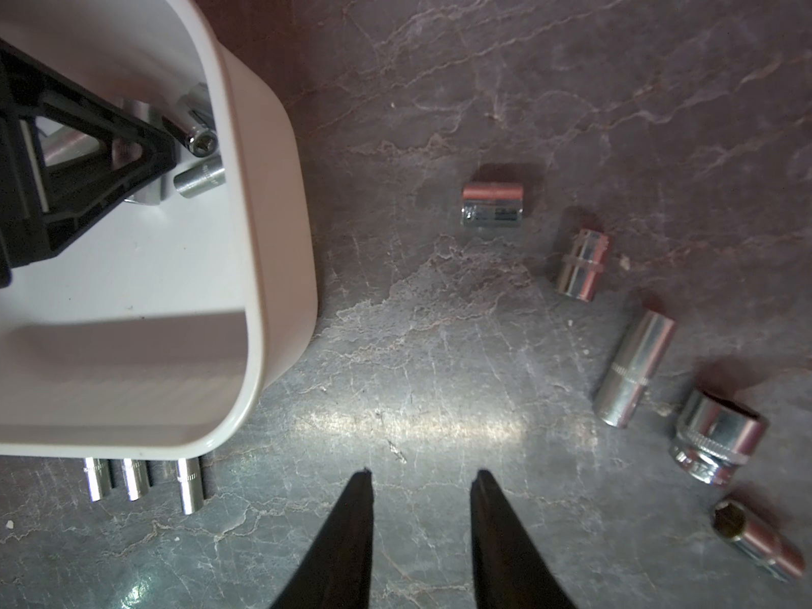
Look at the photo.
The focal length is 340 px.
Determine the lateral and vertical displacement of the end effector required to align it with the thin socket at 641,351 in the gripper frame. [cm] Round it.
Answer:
9 centimetres to the right and 1 centimetre up
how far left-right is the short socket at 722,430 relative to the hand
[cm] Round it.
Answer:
11 centimetres to the right
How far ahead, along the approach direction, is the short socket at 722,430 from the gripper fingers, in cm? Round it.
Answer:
approx. 3 centimetres
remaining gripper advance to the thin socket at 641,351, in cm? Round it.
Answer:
approx. 5 centimetres
